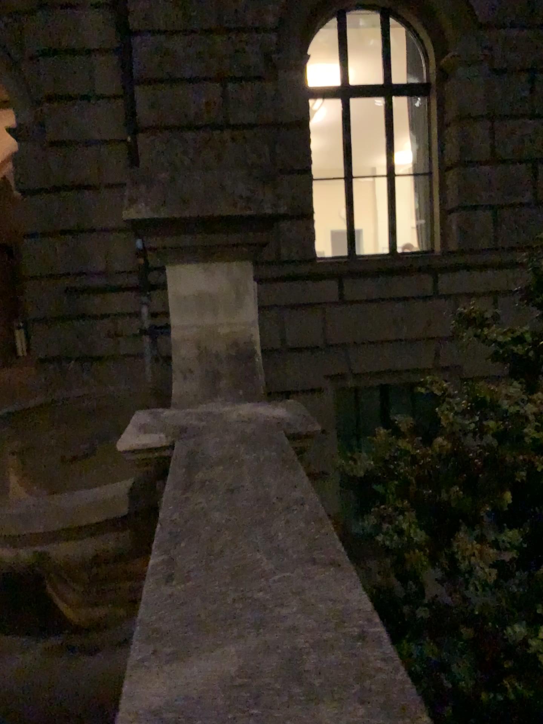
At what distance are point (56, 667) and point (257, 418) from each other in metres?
1.44

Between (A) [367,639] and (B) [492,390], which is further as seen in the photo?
(B) [492,390]

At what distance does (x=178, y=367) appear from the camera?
2.71 m

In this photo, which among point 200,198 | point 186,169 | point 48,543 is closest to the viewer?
point 48,543

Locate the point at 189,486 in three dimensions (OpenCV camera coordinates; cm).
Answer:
(-19, 31, 142)

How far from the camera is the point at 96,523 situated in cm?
225

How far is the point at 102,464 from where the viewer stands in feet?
7.84

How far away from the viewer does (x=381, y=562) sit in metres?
2.58

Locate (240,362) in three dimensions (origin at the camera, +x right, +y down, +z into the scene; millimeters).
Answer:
(-134, 36, 2719)

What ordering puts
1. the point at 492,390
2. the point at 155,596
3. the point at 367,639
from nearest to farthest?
the point at 367,639 < the point at 155,596 < the point at 492,390

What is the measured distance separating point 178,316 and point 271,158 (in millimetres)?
890

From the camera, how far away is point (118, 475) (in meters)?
2.35

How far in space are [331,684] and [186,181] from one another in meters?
2.52

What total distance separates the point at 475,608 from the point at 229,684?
1.50m

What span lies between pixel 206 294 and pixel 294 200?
0.59 meters

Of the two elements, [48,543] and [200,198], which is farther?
[200,198]

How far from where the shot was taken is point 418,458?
6.86 feet

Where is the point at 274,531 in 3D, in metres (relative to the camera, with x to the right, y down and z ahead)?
(0.01, 0.33, 1.11)

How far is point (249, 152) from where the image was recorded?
9.94 ft

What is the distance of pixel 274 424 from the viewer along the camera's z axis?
6.28 ft

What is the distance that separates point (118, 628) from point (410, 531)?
1.51 m

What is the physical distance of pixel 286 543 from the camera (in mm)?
1060
